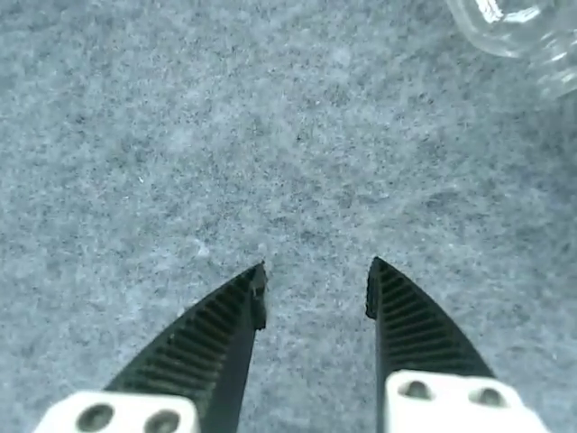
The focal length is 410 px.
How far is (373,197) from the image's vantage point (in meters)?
0.141

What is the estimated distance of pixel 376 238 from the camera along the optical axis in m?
0.142

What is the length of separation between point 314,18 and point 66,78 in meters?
0.098

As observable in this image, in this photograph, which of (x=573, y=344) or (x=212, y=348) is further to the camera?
(x=573, y=344)

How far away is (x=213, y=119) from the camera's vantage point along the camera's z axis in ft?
0.492

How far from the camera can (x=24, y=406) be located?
6.63 inches

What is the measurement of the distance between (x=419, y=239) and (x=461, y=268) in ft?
0.054

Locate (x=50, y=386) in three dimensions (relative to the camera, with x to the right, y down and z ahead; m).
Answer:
(-0.097, 0.069, 0.166)

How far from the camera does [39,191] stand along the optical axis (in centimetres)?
16.4

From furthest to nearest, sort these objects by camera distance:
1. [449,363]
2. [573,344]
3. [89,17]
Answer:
[89,17]
[573,344]
[449,363]

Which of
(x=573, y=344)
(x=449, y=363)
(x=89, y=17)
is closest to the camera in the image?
(x=449, y=363)

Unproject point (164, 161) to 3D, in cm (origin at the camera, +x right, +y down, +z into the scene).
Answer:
(-4.7, -2.1, 15.4)

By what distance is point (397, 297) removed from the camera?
108 millimetres

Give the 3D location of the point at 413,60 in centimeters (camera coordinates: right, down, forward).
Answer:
(4.2, -5.2, 13.7)

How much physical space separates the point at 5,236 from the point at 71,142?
0.161 feet

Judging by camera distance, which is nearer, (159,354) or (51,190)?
(159,354)

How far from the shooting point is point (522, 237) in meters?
0.134

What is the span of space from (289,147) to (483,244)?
0.241 feet

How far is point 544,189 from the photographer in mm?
132

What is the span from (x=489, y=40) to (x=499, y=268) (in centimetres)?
7.5

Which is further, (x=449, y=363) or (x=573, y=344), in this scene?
(x=573, y=344)

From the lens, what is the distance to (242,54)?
14.7 cm

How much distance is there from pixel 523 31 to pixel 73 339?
197 millimetres
